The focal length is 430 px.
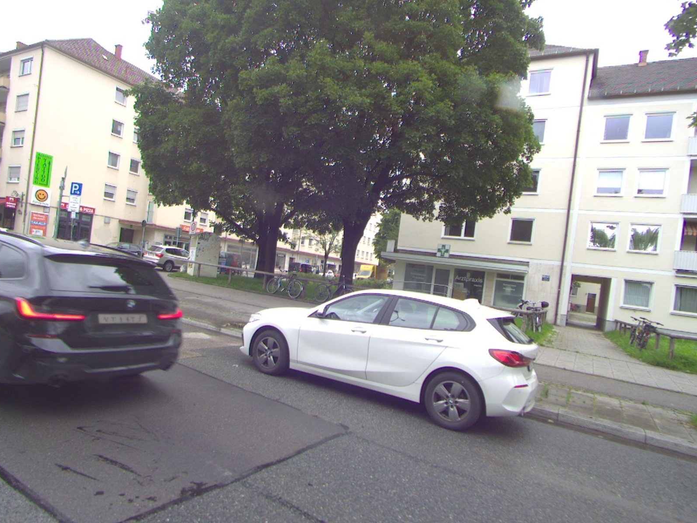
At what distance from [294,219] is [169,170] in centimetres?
1405

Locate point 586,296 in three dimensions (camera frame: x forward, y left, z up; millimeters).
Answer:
(63984, -34554, -4915)

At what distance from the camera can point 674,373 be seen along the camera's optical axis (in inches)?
396

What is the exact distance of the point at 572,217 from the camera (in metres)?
25.5

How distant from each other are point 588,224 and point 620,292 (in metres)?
3.97

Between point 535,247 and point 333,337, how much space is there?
23552 mm

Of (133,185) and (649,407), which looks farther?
(133,185)

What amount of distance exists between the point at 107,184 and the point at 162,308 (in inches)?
1544

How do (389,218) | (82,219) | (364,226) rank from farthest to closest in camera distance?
(389,218) > (82,219) > (364,226)

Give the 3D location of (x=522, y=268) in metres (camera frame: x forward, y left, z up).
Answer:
(25.72, -10.18, -0.41)

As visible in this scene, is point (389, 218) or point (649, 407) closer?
point (649, 407)

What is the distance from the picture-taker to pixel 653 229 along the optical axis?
23.8m

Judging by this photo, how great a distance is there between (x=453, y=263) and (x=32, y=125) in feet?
107

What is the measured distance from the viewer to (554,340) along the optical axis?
13796 mm

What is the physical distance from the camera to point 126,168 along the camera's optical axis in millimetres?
38258

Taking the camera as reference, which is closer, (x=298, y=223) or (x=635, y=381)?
(x=635, y=381)

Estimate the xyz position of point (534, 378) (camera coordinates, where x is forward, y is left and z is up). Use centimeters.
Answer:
(532, -226, -137)

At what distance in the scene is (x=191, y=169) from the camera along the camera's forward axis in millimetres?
19736

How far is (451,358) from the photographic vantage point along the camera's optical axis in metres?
4.94

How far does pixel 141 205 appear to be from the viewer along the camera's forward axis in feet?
131

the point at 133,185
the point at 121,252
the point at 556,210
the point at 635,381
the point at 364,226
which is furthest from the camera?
the point at 133,185

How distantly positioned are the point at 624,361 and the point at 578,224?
1648 cm

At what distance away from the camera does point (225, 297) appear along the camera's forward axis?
1431 centimetres
